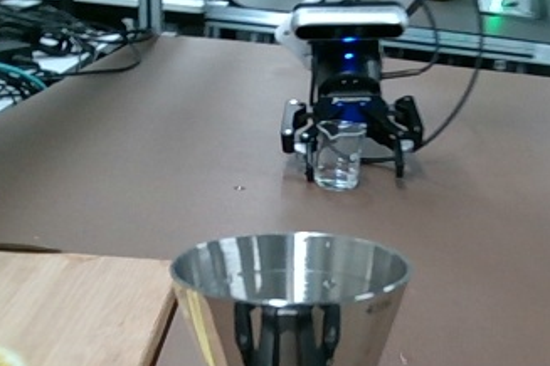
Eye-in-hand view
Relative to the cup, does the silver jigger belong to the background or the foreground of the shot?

the foreground

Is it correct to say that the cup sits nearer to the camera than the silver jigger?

no

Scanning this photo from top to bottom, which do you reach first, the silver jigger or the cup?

the cup

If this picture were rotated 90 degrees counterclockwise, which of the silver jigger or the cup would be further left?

the cup

